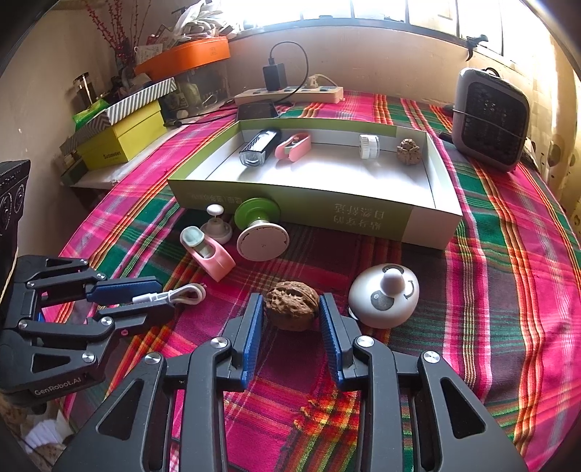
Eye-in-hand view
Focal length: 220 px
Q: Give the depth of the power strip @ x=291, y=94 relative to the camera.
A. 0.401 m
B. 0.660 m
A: A. 0.401 m
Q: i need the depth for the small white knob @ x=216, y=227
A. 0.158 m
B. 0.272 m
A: A. 0.158 m
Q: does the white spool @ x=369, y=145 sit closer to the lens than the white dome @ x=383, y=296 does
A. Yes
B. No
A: B. No
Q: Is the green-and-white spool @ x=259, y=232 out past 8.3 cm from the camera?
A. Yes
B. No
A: A. Yes
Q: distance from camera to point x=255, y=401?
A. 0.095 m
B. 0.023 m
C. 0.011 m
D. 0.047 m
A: A. 0.095 m
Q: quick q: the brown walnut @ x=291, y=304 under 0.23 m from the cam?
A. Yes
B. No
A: A. Yes
